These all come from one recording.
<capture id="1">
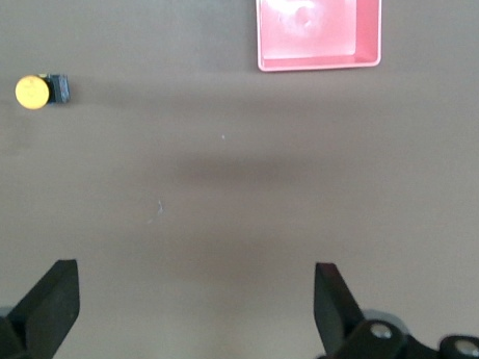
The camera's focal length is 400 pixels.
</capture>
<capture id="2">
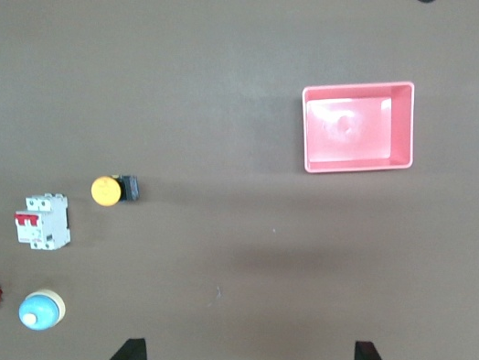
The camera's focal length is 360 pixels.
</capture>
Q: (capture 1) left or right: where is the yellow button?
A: left
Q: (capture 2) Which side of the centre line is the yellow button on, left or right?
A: left
